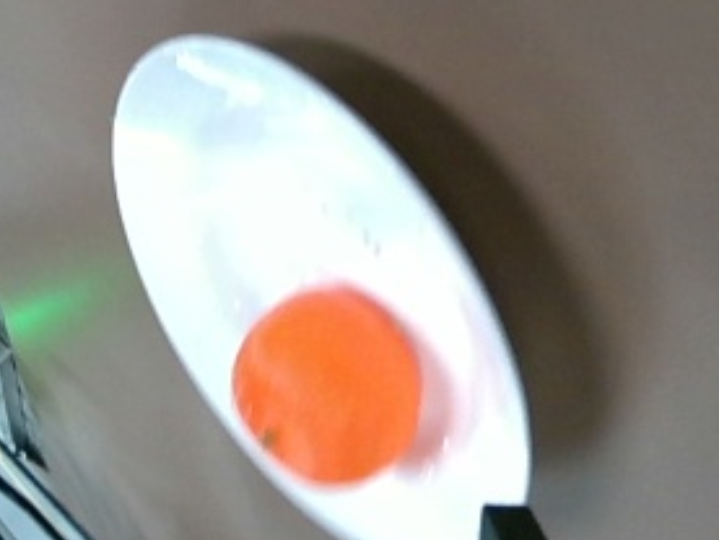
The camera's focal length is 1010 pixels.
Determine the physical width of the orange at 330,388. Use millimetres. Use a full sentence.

In reality, the orange at 330,388 is 66 mm wide.

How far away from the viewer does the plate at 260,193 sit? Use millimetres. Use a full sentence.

In camera coordinates, the plate at 260,193 has a depth of 406 mm.

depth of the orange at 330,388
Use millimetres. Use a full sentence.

The distance between the lens and the orange at 330,388 is 355 mm.

